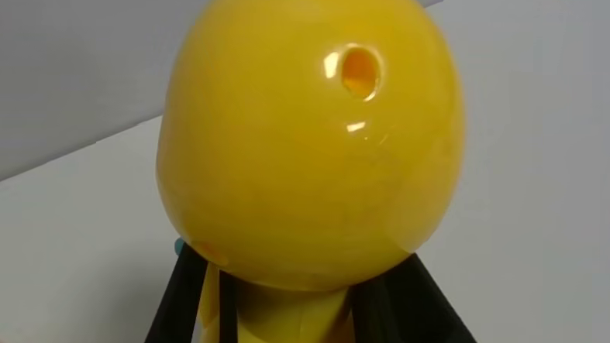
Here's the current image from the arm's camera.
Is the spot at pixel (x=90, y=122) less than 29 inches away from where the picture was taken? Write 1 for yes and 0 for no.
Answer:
1
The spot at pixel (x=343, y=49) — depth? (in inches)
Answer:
Approx. 2.7 inches
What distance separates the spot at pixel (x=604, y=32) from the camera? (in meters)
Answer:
Approx. 0.354 meters
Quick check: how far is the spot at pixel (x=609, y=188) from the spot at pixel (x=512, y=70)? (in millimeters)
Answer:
Approx. 96 millimeters
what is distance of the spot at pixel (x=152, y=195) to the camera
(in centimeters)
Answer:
Approx. 27.9 centimeters
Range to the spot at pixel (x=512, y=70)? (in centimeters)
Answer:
Approx. 33.5 centimeters
